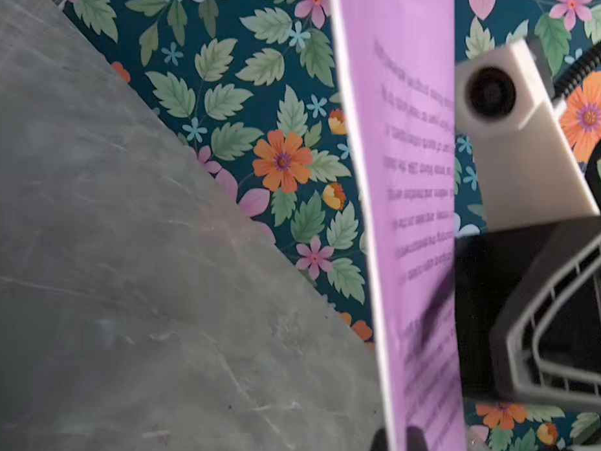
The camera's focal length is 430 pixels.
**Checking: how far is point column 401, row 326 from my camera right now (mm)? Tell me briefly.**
That's 98mm.

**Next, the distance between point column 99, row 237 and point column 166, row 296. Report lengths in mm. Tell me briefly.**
My estimate is 68mm.

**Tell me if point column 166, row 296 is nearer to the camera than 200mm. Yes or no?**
No.

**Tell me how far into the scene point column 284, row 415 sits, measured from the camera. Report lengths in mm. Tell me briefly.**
It's 417mm away.

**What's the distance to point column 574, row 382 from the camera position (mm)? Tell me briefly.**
117mm, roughly.

